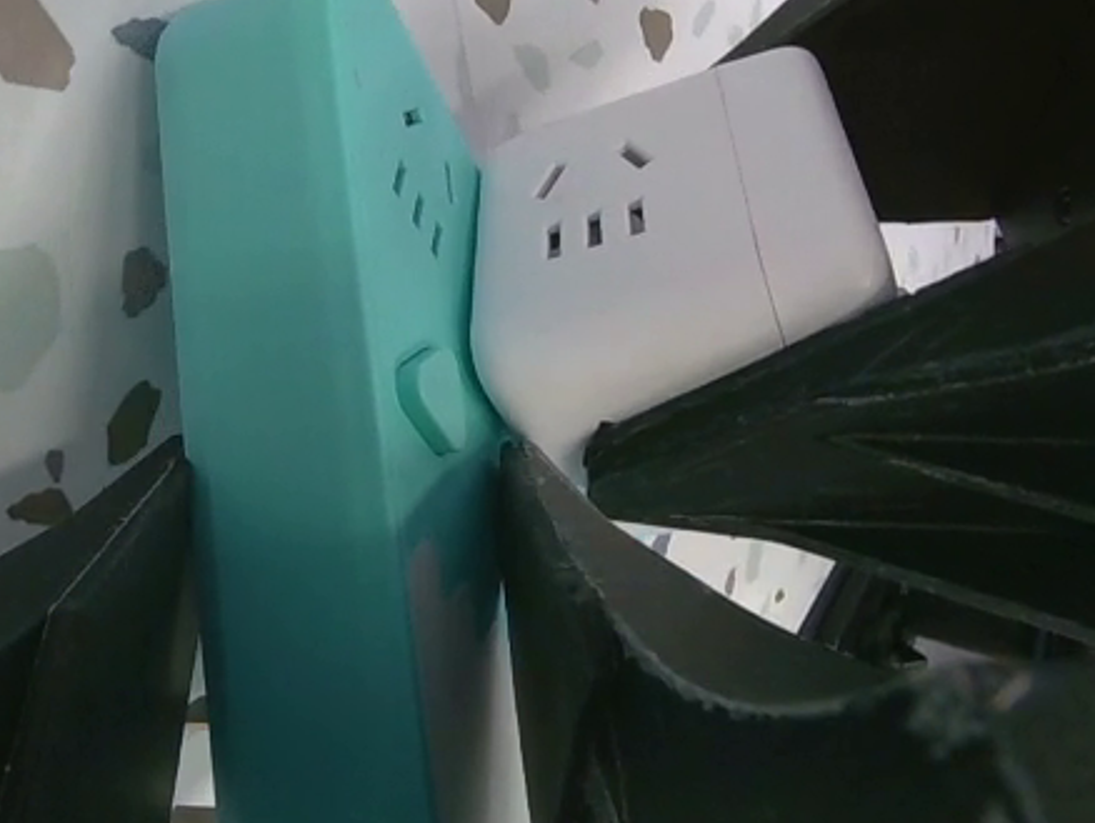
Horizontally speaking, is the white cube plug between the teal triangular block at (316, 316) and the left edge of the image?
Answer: no
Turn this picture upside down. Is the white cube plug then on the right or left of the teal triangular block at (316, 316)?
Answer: left
